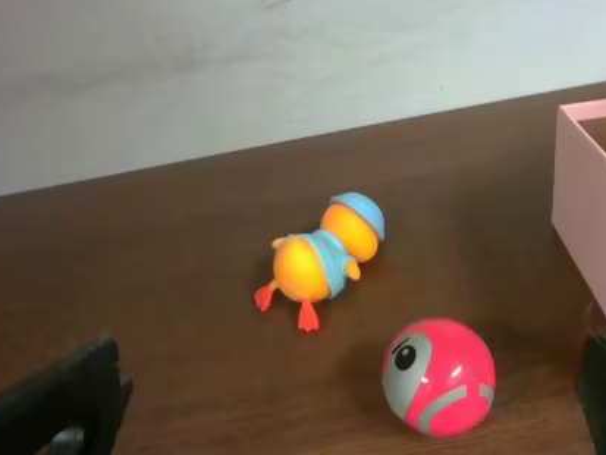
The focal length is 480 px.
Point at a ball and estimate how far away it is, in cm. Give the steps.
Position in the image: (437, 372)
Endpoints: (383, 377), (495, 377)
Size in the image = 495 - 383 = 112 px
Physical size ≈ 5.5 cm
Depth = focal length × physical size / size in the image = 480 × 5.5 / 112 = 23.6 cm
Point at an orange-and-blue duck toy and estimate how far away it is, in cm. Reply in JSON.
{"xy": [317, 257], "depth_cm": 33.5}
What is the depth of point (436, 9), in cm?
56.6
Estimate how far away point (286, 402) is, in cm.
28.6
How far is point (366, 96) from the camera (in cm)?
61.1
